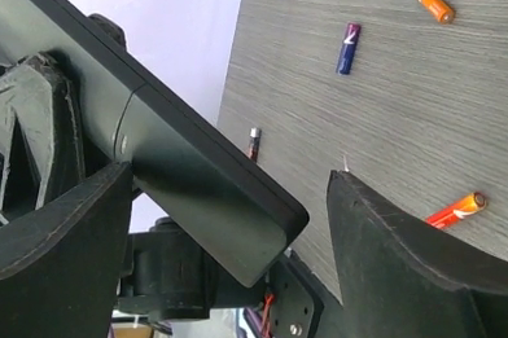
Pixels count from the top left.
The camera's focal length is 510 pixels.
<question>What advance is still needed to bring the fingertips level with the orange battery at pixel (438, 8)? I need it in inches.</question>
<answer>About 7.1 inches.</answer>
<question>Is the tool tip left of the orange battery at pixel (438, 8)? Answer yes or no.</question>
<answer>Yes.</answer>
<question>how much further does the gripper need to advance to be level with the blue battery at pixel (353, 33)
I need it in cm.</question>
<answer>About 23.7 centimetres.</answer>
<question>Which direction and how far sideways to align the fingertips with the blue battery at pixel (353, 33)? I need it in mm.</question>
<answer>Right: 96 millimetres.</answer>
